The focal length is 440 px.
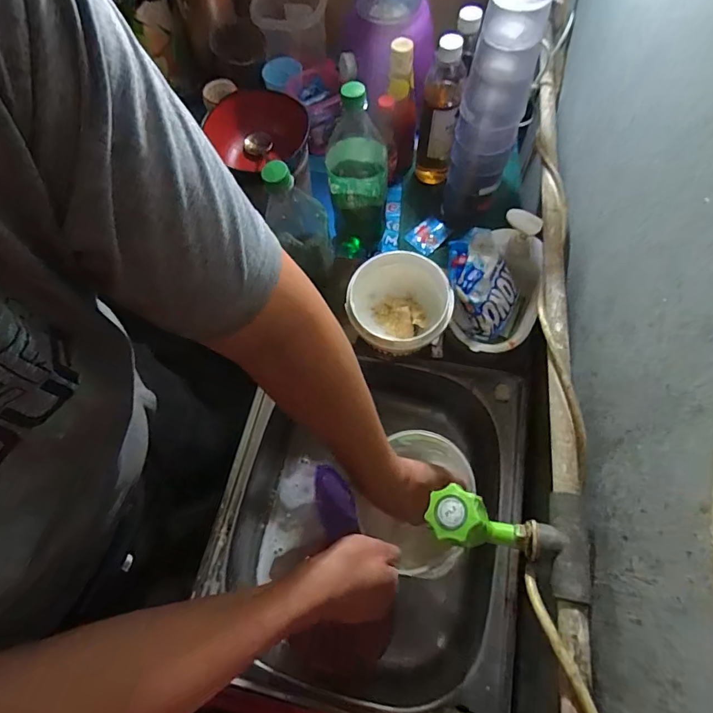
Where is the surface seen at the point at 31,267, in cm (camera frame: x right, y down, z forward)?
(-16.1, -4.4, 21.0)

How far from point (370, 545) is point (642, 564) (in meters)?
0.227

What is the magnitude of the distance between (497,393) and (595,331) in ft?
0.656

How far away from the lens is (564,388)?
1.471 feet

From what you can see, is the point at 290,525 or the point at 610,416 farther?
the point at 290,525

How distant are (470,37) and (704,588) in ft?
2.359

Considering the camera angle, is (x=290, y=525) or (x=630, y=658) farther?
(x=290, y=525)

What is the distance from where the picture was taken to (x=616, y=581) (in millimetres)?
396

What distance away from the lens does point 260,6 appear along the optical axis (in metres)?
0.827

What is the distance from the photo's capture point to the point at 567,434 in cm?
43.6

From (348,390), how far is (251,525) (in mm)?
430

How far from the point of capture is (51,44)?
16.3 centimetres

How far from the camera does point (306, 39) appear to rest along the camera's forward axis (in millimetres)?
840

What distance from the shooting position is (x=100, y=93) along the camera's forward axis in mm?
183

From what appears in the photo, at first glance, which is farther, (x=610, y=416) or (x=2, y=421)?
(x=610, y=416)

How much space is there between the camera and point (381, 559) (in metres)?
0.432

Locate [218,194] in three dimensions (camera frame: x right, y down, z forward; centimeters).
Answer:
(-8.3, -9.7, 25.6)

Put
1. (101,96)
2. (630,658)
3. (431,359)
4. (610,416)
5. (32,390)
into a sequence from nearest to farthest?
(101,96)
(32,390)
(630,658)
(610,416)
(431,359)

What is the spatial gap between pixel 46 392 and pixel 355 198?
1.611 ft

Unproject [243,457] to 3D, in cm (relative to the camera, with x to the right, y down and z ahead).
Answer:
(-16.2, 14.4, 62.4)

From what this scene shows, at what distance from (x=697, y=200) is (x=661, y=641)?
33.4 centimetres

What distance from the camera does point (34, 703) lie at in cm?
27.0

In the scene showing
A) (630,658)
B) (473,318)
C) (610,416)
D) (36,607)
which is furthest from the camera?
(473,318)
